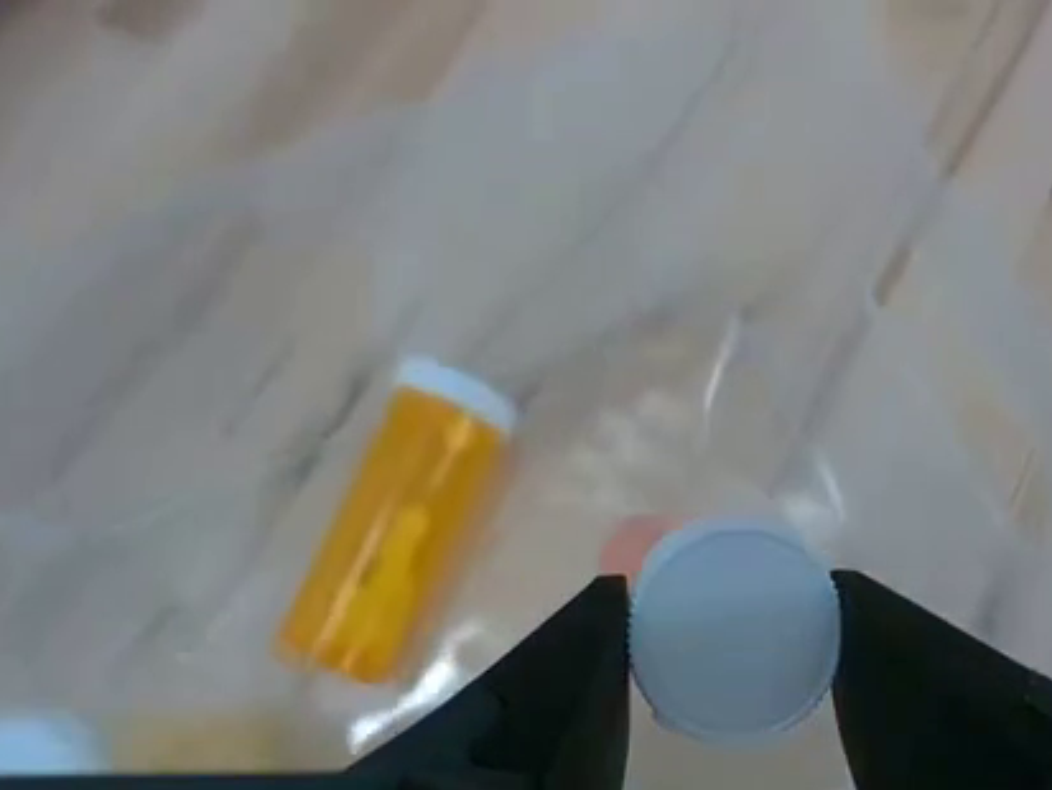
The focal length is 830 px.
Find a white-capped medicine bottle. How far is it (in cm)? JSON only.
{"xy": [734, 633], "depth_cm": 9.6}
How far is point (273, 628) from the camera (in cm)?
17.8
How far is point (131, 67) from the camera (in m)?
0.21
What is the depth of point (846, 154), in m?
0.22
